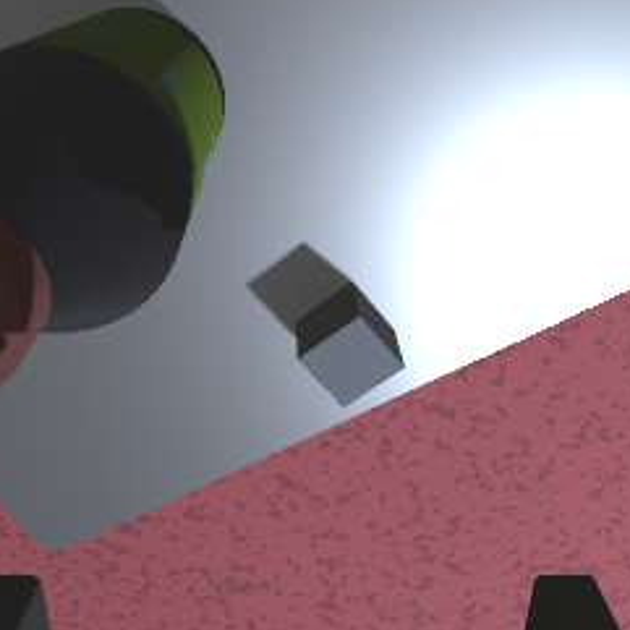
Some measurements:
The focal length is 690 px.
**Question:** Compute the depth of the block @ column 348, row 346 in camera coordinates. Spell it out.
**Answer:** twenty-eight centimetres

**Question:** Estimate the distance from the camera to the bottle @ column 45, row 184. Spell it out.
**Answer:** thirteen centimetres

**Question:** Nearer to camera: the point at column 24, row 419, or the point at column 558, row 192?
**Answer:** the point at column 558, row 192

